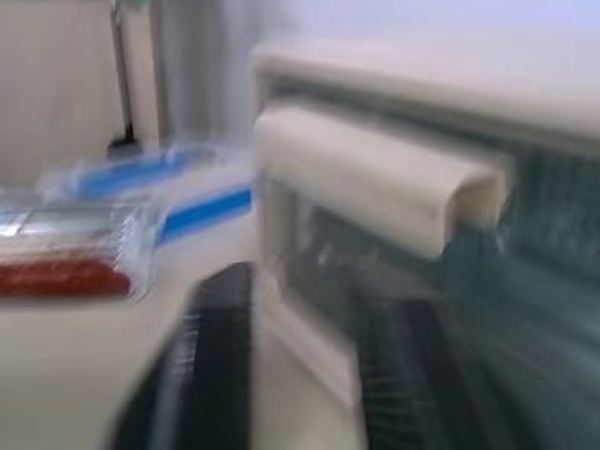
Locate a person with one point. Can't see any person.
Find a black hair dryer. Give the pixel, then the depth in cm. Not visible.
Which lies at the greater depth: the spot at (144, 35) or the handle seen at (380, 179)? The spot at (144, 35).
